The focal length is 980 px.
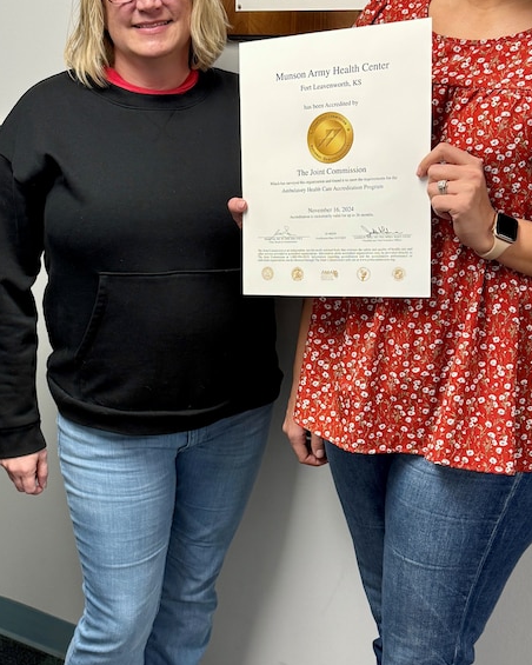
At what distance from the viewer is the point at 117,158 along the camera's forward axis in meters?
1.49

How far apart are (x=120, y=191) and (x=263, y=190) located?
0.23 meters

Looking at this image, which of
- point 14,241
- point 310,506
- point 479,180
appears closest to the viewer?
point 479,180

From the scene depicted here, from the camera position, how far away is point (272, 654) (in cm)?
206

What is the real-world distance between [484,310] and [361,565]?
52cm

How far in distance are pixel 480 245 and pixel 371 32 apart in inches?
12.3

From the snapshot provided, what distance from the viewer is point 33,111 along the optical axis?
152cm

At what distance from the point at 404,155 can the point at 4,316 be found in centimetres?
71

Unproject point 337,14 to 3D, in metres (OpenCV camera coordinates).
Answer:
(0.12, -0.54, 1.70)

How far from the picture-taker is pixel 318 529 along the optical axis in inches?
75.9

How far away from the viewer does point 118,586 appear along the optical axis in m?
1.65

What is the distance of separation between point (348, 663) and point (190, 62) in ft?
3.93

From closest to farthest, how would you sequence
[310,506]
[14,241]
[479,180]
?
1. [479,180]
2. [14,241]
3. [310,506]

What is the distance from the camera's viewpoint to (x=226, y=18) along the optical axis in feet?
5.62

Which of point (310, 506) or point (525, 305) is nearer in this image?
point (525, 305)

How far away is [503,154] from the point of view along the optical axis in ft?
4.18

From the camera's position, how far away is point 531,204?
4.28 ft

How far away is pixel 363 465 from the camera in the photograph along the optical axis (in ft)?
4.88

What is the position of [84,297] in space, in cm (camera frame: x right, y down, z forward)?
(-29, -6, 154)

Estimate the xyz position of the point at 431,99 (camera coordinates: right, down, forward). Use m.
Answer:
(0.21, -0.30, 1.28)

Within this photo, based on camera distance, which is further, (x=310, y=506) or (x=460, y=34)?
(x=310, y=506)

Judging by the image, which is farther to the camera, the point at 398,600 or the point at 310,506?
the point at 310,506

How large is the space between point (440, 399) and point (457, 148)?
0.34m
